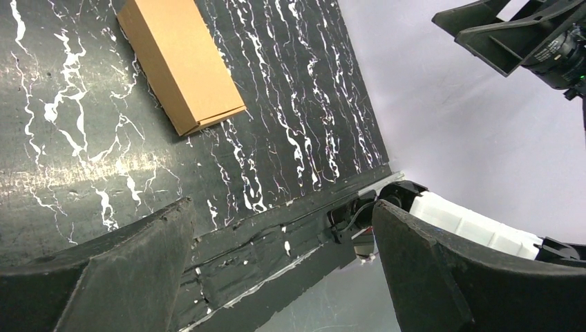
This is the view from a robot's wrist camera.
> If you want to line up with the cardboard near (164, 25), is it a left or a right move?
left
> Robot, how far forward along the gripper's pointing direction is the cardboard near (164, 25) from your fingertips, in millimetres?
roughly 306 mm
